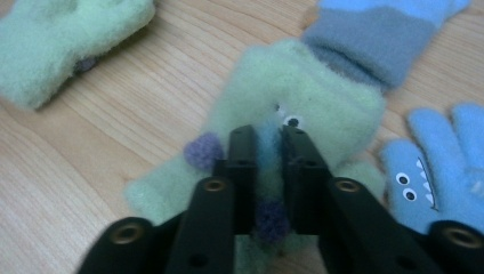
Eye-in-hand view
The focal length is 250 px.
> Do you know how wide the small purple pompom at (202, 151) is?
1.3 centimeters.
